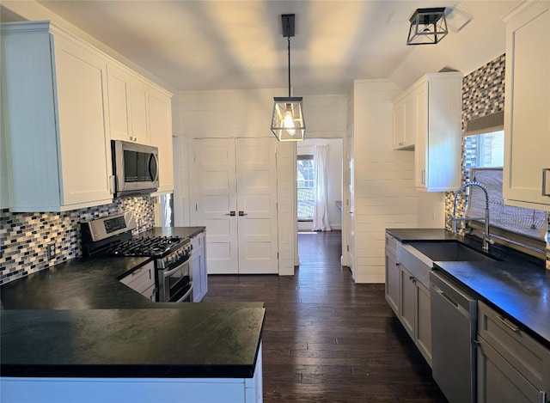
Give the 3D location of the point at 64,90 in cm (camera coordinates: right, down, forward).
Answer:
(-121, -64, 205)

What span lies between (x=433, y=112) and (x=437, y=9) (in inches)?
41.0

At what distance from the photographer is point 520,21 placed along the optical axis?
6.33 feet

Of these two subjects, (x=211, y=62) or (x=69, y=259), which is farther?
(x=211, y=62)

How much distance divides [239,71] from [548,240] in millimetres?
3343

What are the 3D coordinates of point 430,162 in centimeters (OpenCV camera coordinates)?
(146, -36, 335)

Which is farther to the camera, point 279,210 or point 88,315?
point 279,210

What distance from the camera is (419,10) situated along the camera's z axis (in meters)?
2.49

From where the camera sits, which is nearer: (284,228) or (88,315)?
(88,315)

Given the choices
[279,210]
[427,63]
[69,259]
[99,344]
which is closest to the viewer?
[99,344]

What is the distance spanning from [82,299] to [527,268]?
2.51 m

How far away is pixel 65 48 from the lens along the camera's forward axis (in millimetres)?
2051

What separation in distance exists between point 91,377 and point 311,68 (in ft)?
12.0

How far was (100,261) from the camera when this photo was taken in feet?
8.27

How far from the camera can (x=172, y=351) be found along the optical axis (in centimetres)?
111

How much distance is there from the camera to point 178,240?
3.19 meters

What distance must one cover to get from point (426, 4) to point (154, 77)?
312cm

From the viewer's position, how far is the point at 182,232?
12.1 feet

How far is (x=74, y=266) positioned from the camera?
94.0 inches

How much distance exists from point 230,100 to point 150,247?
2913mm

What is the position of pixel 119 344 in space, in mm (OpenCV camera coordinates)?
(-507, 467, 1164)

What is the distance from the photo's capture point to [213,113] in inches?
203

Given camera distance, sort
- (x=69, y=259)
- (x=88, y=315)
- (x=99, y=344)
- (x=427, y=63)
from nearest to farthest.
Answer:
(x=99, y=344), (x=88, y=315), (x=69, y=259), (x=427, y=63)
